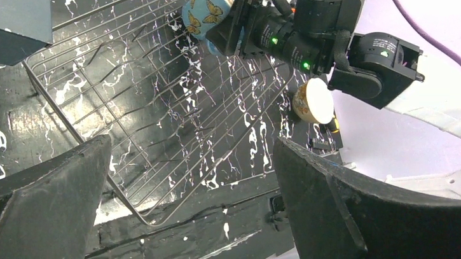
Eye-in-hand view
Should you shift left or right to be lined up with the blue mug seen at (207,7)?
right
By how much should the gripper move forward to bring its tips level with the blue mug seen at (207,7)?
13.4 inches
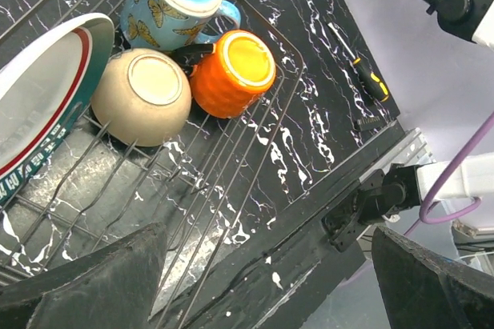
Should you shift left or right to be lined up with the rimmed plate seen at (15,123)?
left
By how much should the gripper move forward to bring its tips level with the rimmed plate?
6.0 inches
